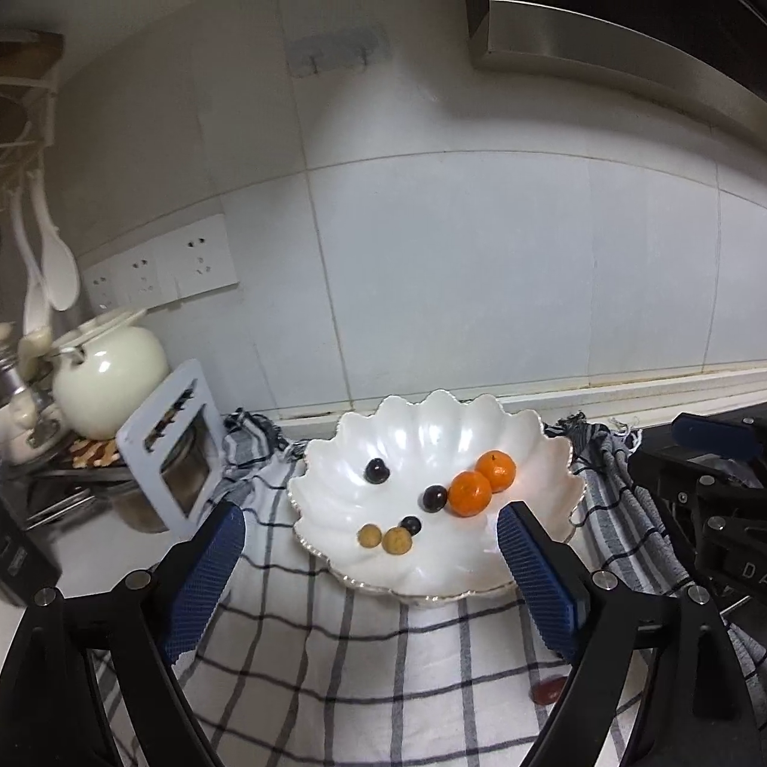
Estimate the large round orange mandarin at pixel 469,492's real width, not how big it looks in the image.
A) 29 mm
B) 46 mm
B)
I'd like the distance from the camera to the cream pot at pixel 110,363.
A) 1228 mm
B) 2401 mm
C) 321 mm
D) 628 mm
C)
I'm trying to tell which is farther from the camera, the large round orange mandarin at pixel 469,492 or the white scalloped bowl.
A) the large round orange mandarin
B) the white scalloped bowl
B)
